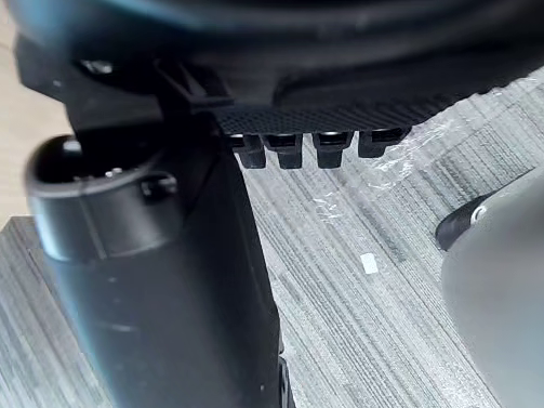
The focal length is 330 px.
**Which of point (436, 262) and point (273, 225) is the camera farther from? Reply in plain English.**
The more distant is point (273, 225).

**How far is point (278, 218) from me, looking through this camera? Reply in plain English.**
Estimated at 673 mm.

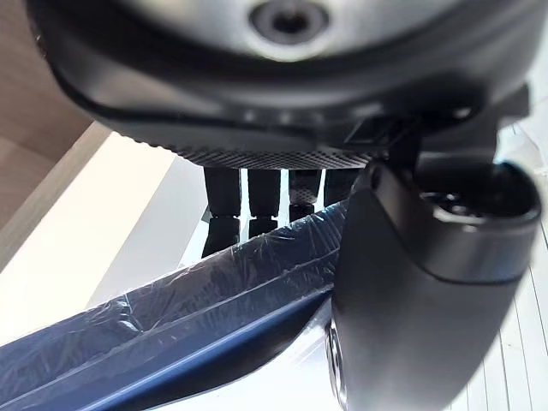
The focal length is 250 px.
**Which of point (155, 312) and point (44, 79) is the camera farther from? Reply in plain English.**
The more distant is point (44, 79).

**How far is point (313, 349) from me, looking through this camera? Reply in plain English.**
Estimated at 88 mm.

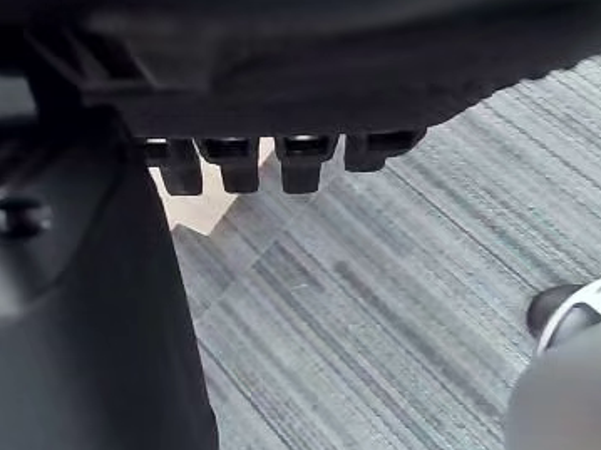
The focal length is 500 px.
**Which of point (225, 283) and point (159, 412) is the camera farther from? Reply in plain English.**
The more distant is point (225, 283).

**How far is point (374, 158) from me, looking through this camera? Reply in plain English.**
Estimated at 110 mm.

